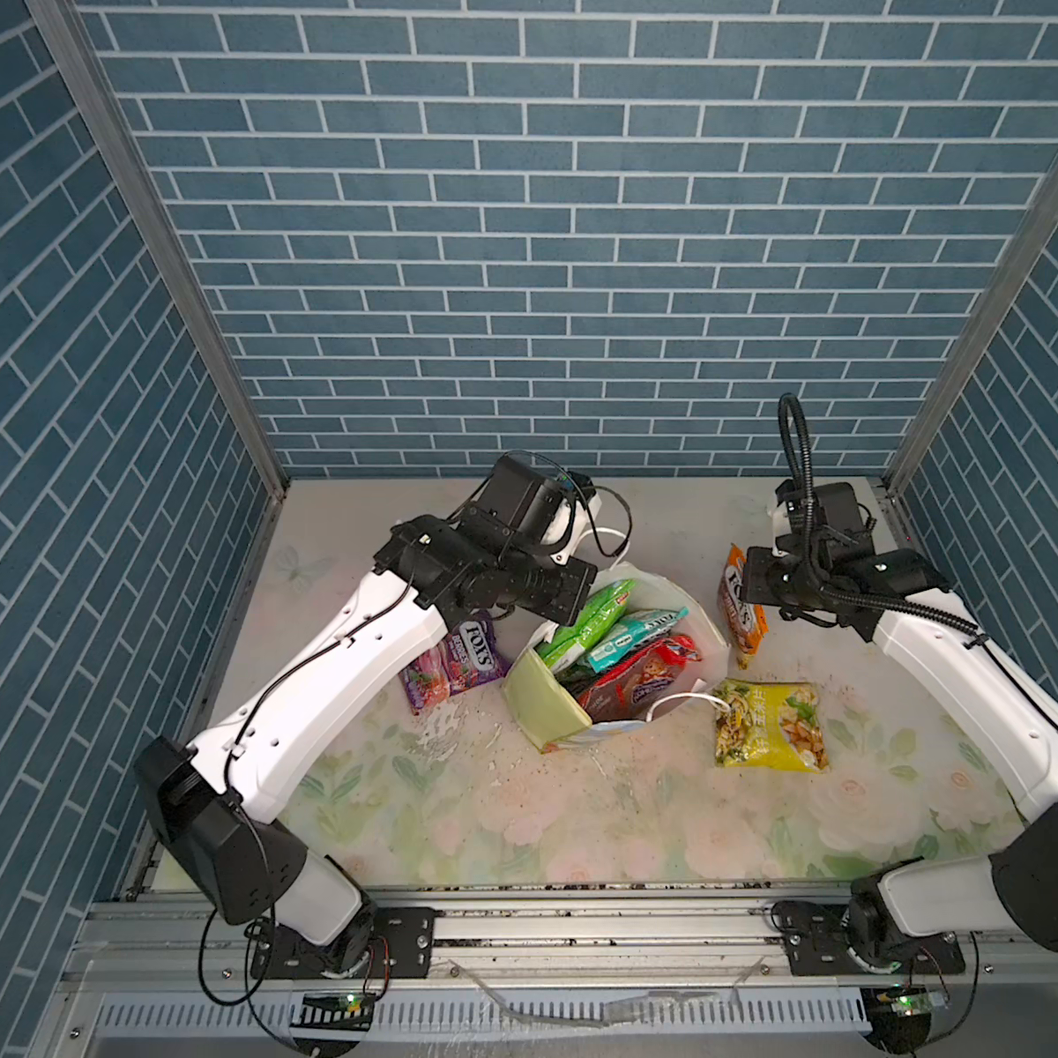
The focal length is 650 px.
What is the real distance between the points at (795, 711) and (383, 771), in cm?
57.9
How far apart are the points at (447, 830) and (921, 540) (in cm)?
97.0
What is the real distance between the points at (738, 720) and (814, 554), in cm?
37.3
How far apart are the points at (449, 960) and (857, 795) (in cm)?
56.0
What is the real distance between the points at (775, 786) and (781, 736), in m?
0.066
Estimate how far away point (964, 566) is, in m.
1.070
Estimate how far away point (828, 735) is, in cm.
92.6
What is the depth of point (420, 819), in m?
0.845
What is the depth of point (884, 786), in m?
0.880
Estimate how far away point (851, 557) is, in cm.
62.3
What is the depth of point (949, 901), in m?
0.568
